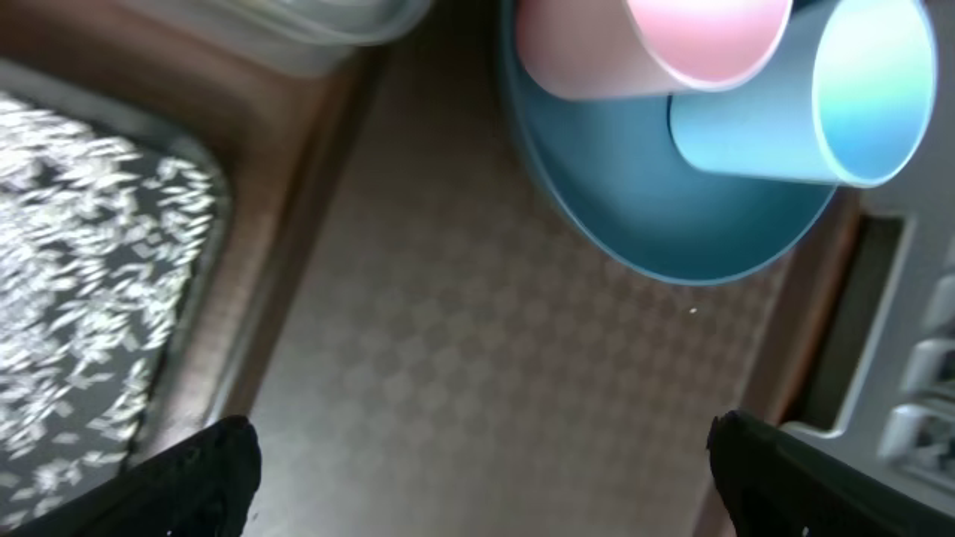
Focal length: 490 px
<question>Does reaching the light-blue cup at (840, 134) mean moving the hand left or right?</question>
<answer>That's right.</answer>
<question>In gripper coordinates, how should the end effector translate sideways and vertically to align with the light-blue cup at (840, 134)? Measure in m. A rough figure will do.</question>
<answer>Move 0.16 meters to the right and 0.03 meters up.</answer>
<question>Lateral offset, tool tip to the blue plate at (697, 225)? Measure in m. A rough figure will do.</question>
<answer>Should be 0.11 meters to the right.</answer>
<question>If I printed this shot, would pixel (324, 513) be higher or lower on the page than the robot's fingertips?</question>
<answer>Pixel (324, 513) is lower in the shot.</answer>
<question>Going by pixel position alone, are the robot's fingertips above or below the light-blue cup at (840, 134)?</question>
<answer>In the 2D image, the robot's fingertips are below the light-blue cup at (840, 134).</answer>
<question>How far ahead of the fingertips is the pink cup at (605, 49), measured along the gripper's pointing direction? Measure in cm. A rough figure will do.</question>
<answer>Close to 11 centimeters.</answer>
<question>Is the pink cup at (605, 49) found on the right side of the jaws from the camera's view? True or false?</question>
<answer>true</answer>
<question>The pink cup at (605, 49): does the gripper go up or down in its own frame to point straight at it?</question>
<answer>In the tool frame, pointing straight at the pink cup at (605, 49) requires the gripper to move up.</answer>
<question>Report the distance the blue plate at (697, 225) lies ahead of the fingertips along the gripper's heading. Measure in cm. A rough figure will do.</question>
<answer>Looks like 17 centimeters.</answer>
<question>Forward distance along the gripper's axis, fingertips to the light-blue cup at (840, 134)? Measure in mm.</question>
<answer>Approx. 152 millimeters.</answer>
